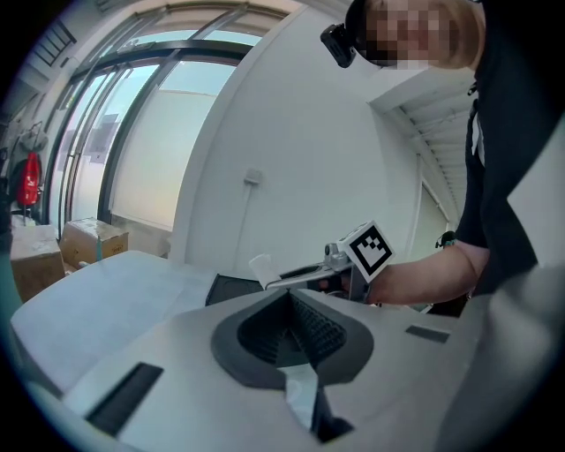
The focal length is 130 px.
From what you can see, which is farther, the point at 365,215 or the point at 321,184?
the point at 365,215

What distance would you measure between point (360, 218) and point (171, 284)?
4.031 ft

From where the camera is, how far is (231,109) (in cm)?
64.4

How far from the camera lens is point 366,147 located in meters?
0.95

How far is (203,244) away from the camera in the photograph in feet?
2.29

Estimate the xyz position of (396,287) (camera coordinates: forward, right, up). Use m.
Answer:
(0.164, 0.179, -0.099)

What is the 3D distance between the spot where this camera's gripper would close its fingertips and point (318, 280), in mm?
76

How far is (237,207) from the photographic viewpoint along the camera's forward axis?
2.410ft

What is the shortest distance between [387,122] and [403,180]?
0.67 metres

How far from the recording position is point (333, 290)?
17.5cm

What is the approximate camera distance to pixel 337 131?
2.816 ft

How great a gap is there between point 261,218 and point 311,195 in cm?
35.4

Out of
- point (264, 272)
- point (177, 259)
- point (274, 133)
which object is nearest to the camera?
point (264, 272)

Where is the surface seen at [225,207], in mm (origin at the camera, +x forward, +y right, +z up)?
(716, -333, 98)

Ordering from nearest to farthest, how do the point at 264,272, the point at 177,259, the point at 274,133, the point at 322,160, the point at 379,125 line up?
the point at 264,272 < the point at 177,259 < the point at 274,133 < the point at 322,160 < the point at 379,125

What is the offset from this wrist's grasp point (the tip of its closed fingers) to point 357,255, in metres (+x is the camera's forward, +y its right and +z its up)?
(0.051, 0.088, 0.013)

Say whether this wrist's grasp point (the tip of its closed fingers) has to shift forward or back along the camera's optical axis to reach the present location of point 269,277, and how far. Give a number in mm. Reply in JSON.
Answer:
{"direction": "forward", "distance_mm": 93}

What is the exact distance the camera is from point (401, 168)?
1.13 meters

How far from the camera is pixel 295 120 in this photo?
0.76 metres

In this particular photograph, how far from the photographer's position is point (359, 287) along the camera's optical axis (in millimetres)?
162

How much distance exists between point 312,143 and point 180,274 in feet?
3.40

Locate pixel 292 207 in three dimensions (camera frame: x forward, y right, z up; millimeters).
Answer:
(826, 51, 113)

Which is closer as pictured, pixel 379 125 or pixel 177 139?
pixel 177 139

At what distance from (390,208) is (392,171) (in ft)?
1.26

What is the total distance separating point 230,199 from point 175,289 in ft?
1.71

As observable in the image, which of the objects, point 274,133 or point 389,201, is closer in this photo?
point 274,133

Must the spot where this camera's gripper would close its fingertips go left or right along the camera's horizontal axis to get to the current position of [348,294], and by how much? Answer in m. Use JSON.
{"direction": "right", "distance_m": 0.086}
